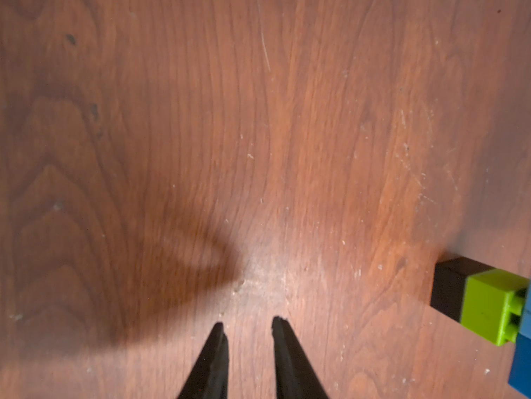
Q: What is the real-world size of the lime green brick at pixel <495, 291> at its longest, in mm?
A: 42 mm
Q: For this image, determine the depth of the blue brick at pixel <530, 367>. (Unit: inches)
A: 5.0 in
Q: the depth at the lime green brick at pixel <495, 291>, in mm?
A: 137 mm
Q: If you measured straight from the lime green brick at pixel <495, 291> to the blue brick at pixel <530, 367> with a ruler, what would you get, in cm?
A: 3.7 cm
